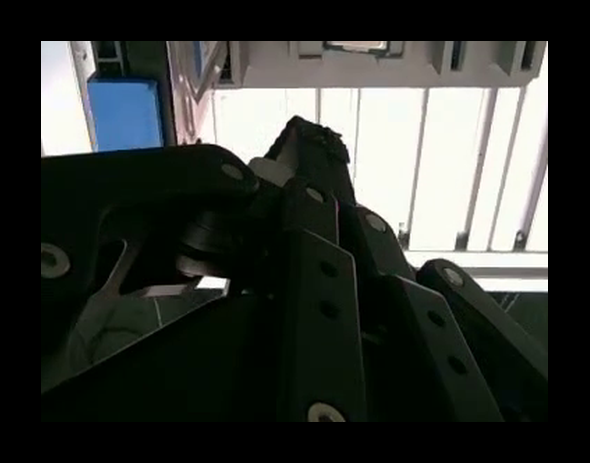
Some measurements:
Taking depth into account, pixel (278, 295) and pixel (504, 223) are 31.7cm apart.
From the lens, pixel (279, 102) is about 32.5cm away.
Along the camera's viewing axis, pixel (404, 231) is 38.2cm out.
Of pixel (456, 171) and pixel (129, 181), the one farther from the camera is pixel (456, 171).
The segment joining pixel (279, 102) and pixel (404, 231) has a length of 12.6cm.
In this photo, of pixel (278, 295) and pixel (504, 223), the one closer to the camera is pixel (278, 295).
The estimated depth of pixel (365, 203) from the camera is 36.7cm.
